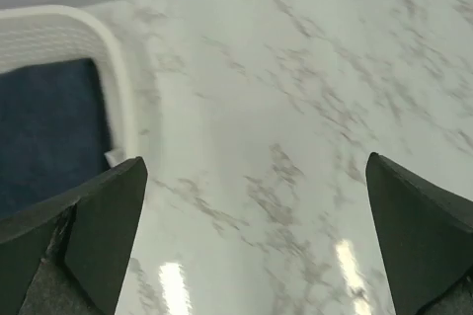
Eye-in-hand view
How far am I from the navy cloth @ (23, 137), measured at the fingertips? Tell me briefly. 360 mm, roughly.
